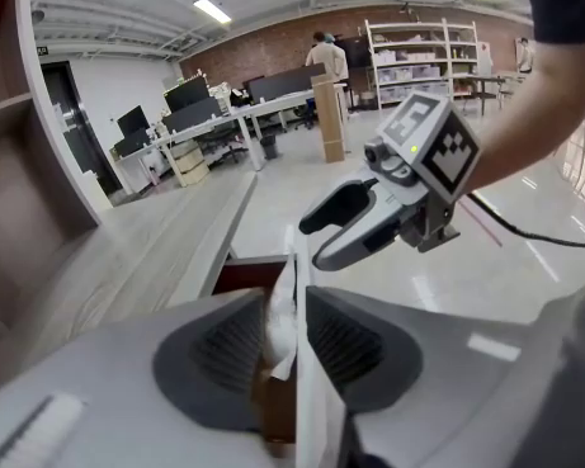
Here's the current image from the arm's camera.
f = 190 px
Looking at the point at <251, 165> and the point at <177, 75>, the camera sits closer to the point at <251, 165>.
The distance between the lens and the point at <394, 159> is sixteen centimetres.
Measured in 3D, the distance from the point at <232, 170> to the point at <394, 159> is two hundred seventy-six centimetres.
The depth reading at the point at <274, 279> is twenty-five centimetres.
